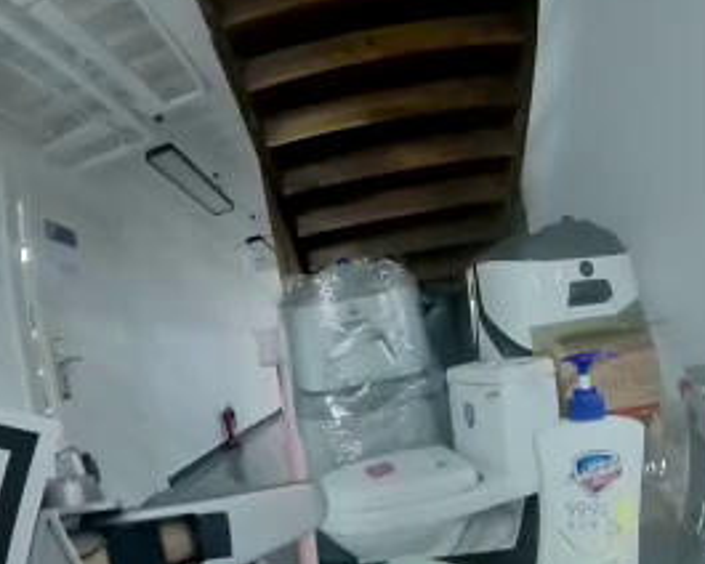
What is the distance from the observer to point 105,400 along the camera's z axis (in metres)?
1.997

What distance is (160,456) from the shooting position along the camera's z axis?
233.6 centimetres

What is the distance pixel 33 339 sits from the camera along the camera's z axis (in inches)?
64.56

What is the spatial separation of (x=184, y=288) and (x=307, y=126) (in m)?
2.067

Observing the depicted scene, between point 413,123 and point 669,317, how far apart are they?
4.422ft

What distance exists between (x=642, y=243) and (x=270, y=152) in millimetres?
1546

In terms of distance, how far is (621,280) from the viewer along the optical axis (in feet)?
4.067

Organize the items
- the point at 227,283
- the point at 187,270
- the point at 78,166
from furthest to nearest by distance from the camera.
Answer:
1. the point at 227,283
2. the point at 187,270
3. the point at 78,166

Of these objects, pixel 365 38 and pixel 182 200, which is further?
pixel 182 200

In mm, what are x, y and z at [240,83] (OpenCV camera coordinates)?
(-438, -838, 1647)

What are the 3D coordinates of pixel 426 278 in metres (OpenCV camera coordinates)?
(0.442, -0.031, 2.446)

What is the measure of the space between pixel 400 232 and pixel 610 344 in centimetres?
152.7

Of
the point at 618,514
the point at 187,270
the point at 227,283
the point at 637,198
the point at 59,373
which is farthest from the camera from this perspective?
the point at 227,283

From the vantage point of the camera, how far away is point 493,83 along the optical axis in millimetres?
1843

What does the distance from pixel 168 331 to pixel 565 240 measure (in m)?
2.674

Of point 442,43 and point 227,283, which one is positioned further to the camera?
point 227,283

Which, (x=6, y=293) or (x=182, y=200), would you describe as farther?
(x=182, y=200)

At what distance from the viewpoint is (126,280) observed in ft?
8.337

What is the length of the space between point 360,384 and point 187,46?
172.1 centimetres

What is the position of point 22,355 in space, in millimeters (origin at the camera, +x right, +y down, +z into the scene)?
(-1564, 255, 1546)

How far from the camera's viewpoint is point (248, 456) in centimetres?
313.5

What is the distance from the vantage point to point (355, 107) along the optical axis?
6.008 feet

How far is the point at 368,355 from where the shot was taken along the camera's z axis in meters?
1.329
